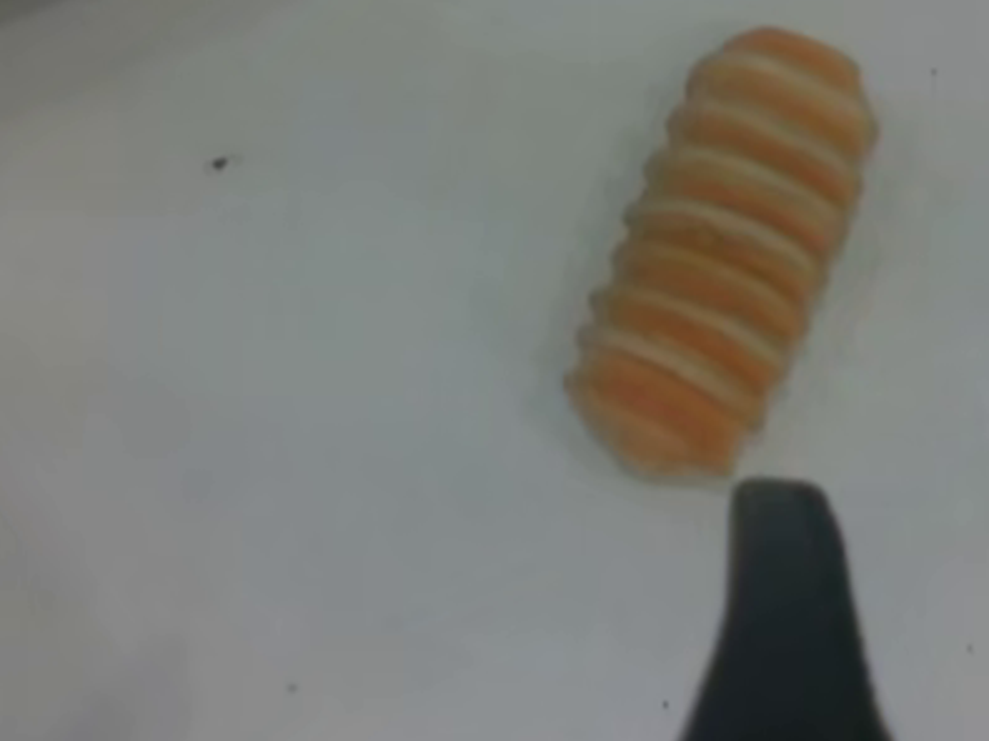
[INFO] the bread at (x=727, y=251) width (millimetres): 62
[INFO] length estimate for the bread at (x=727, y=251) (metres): 0.147
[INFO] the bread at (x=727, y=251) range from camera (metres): 0.440
